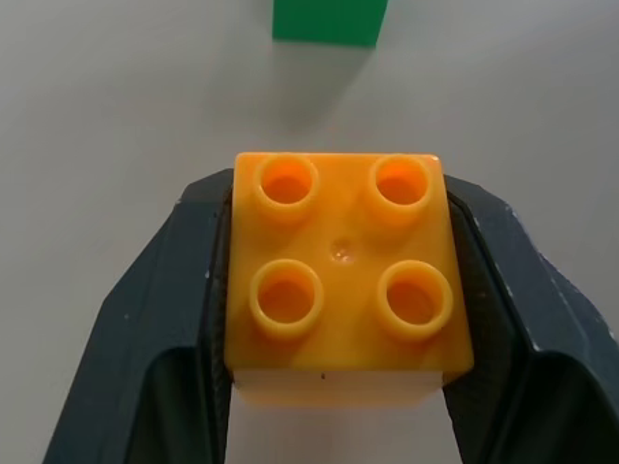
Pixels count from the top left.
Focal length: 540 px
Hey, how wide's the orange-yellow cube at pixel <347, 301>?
1.3 inches.
